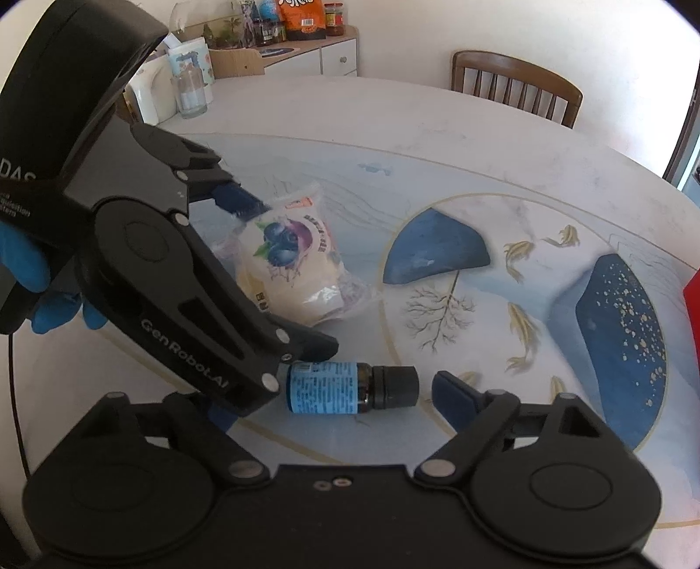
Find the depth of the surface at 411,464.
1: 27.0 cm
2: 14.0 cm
2
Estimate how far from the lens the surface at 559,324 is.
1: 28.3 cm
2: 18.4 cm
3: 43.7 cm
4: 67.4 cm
2
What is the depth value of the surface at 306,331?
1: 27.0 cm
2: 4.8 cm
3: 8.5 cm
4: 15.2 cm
4
